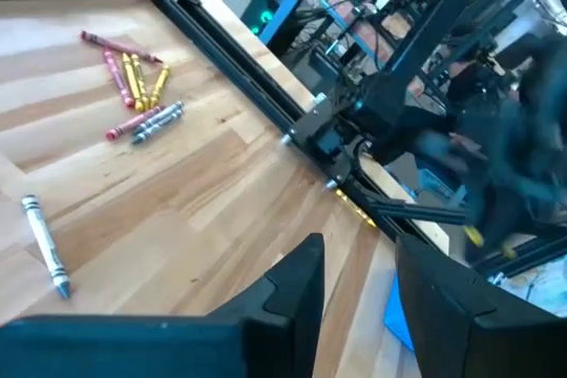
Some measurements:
Q1. The grey crayon @ (30,203) — how far ahead of the fingertips along the approach axis? In mm, please. Format: JSON
A1. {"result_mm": 155}

Q2. The red paper-wrapped crayon @ (126,127) — how far ahead of the fingertips along the approach axis? In mm, please. Format: JSON
A2. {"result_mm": 276}

Q3. Relative to where the hand is now, is the grey crayon @ (30,203) left or right? Format: JSON
A3. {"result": "left"}

Q4. For alignment with the red paper-wrapped crayon @ (126,127), is a left correction of the hand required? Format: JSON
A4. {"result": true}

